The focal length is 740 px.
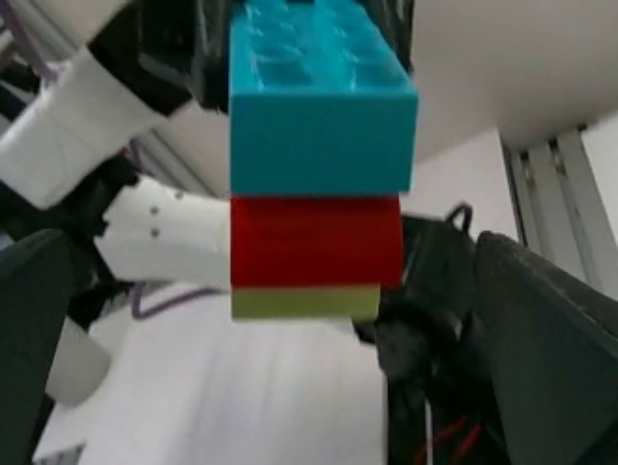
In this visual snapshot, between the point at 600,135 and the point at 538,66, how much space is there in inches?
3.52

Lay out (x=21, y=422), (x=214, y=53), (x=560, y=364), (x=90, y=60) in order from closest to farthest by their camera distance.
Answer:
(x=560, y=364)
(x=21, y=422)
(x=214, y=53)
(x=90, y=60)

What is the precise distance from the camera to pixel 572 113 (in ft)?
2.331

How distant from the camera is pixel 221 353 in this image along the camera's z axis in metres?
0.772

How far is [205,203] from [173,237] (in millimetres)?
34

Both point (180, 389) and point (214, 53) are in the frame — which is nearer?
point (214, 53)

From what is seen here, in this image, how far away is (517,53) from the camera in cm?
67.9

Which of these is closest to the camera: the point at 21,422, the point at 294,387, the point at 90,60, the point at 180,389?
the point at 21,422

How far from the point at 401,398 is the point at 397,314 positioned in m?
0.152

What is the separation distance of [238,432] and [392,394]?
0.524 feet

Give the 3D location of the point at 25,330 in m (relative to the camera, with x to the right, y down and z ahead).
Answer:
(-0.049, 0.017, 0.127)

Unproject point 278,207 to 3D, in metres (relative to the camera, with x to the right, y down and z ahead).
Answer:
(-0.006, -0.005, 0.131)

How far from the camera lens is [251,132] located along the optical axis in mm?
118

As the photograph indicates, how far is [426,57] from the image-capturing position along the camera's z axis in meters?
0.698

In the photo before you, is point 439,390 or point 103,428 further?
point 103,428

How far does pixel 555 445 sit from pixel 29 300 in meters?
0.087

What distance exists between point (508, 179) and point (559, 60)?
0.123 metres

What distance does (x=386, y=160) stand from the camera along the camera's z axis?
0.402ft

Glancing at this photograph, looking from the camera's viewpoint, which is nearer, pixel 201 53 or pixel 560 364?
pixel 560 364

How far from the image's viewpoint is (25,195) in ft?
1.608

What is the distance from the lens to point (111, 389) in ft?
2.830

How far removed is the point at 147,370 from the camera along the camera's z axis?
84.1cm

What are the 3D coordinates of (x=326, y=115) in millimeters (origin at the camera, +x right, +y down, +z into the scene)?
(3, -19, 117)
